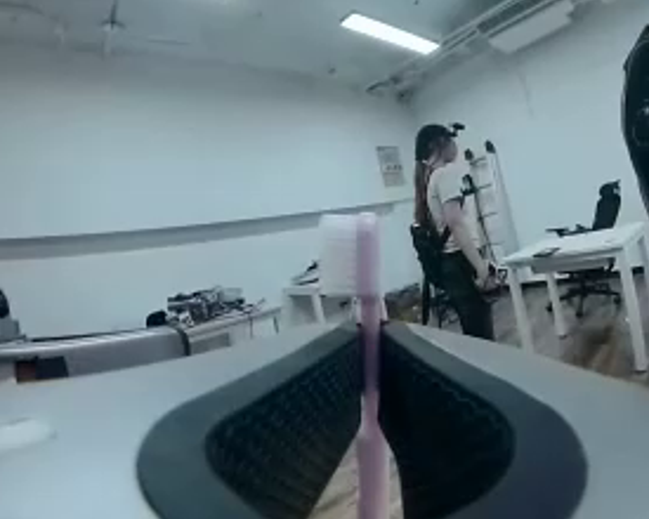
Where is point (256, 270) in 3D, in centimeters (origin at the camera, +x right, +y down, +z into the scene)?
(-65.2, 11.0, 349.8)

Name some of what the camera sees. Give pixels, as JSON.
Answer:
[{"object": "toothbrush", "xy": [366, 435]}]

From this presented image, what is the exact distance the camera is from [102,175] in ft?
9.05

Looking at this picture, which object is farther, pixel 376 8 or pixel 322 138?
pixel 322 138

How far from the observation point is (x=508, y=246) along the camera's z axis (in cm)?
387.2

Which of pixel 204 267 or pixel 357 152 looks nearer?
pixel 204 267

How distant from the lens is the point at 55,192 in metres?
2.57

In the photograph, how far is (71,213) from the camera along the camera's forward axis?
265.1cm

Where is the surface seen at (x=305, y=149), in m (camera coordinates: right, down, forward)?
(-0.224, -1.176, 3.765)

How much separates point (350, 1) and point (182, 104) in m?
1.90

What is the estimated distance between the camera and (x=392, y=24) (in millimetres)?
2488

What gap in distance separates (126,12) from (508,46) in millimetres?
3814

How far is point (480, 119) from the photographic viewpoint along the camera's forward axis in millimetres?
3878

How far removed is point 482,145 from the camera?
12.920 feet

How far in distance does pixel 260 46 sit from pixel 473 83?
8.659 feet

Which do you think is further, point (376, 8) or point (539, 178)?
point (539, 178)

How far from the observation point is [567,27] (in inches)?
106.44

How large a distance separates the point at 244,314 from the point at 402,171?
295.7 cm
